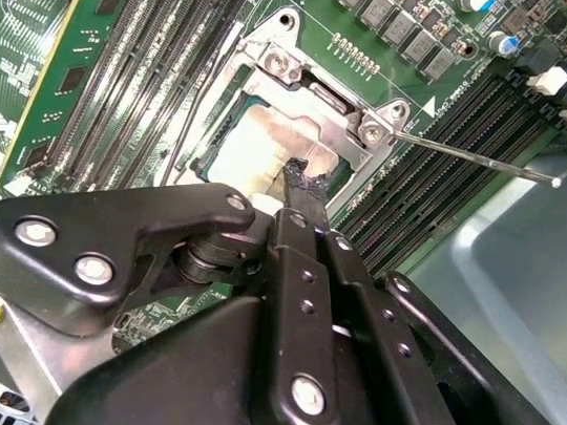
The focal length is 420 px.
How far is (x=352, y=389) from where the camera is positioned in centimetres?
7.8

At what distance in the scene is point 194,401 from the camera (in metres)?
0.060

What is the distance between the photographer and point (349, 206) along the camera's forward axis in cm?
18.8

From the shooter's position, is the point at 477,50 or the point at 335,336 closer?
the point at 335,336

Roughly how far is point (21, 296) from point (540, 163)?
0.644 ft

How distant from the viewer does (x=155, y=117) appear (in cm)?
16.2

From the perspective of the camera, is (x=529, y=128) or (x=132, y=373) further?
(x=529, y=128)

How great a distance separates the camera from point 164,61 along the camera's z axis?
152mm

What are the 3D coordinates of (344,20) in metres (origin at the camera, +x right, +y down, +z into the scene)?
(0.022, -0.069, 0.151)

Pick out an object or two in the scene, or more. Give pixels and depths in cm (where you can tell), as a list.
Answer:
- cpu cover (332, 103): 16.1 cm
- thin locking lever (474, 156)
- silvery cpu (248, 146): 16.5 cm

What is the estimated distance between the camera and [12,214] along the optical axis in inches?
2.68

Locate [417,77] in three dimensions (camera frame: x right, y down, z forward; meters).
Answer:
(0.051, -0.052, 0.163)

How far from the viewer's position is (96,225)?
77mm

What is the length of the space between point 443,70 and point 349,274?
0.303ft

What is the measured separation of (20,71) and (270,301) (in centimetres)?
13.9

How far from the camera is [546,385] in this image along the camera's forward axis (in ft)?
0.441

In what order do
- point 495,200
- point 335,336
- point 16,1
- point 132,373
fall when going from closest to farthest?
point 132,373 < point 335,336 < point 16,1 < point 495,200

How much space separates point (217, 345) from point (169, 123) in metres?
0.115
